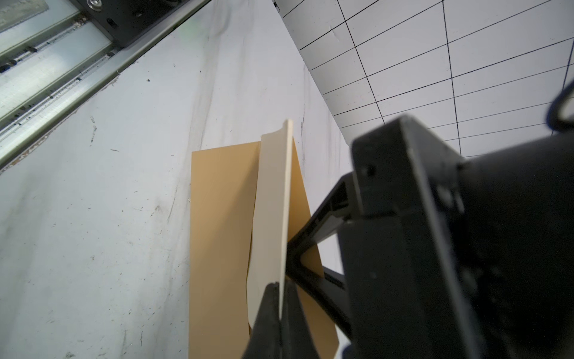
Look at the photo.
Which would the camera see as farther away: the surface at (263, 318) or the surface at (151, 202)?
surface at (151, 202)

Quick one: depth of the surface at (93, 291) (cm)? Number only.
18.2

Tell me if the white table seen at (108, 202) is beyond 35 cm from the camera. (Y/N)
N

